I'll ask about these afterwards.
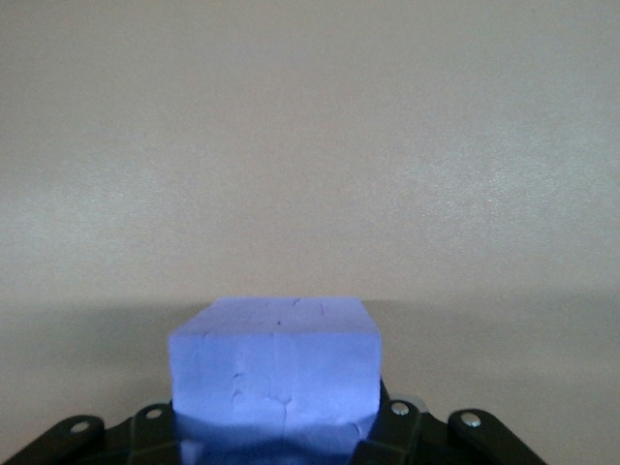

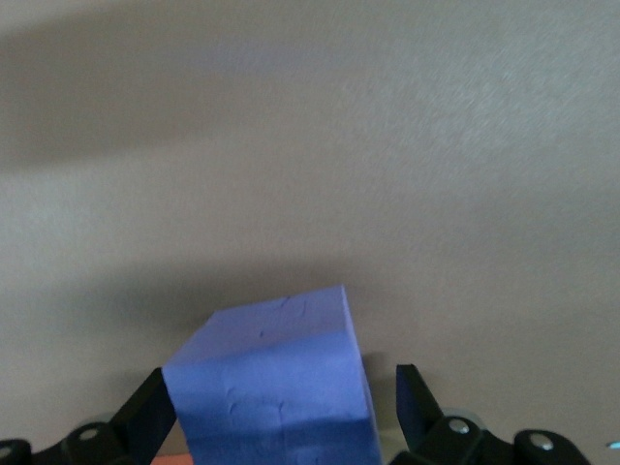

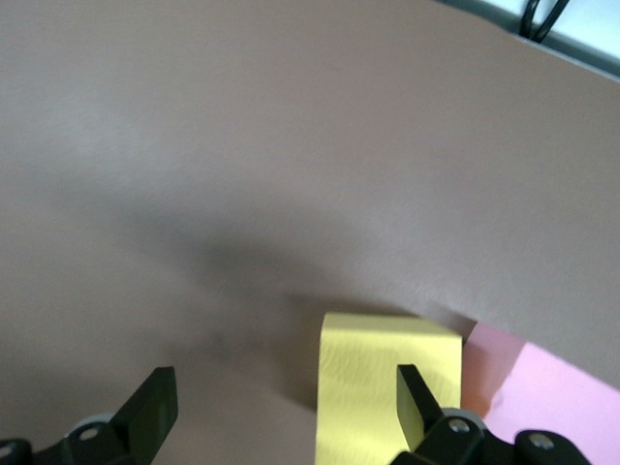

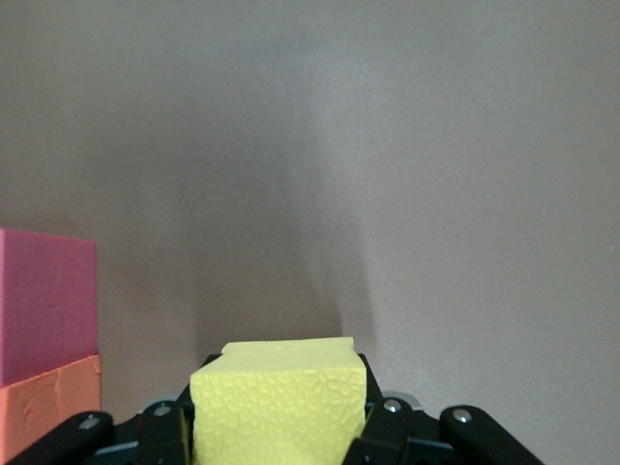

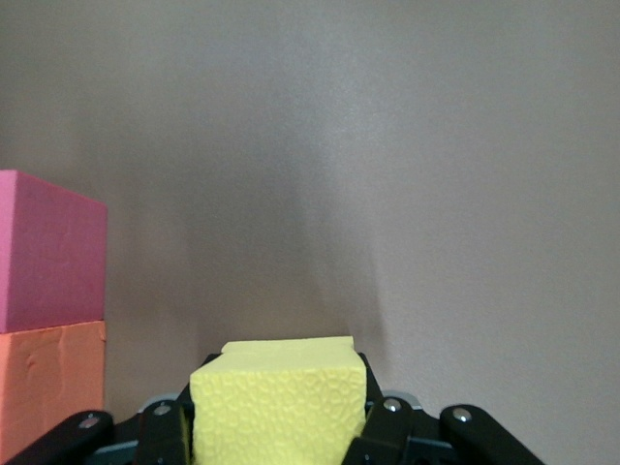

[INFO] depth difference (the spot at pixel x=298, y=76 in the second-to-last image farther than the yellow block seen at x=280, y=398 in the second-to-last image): 3.6 inches
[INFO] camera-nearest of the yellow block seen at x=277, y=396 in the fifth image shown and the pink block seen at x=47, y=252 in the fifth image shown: the yellow block
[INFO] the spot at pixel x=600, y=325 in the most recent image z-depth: 7.1 inches
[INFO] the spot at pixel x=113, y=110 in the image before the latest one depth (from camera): 8.2 inches
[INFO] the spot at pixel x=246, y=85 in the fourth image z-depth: 8.3 inches
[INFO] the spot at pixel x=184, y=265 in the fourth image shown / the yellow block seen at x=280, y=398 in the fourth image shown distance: 4.1 inches
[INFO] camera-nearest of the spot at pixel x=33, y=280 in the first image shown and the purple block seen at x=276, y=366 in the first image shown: the purple block seen at x=276, y=366 in the first image shown
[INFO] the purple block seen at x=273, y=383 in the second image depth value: 4.5 inches
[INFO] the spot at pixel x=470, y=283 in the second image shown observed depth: 6.6 inches
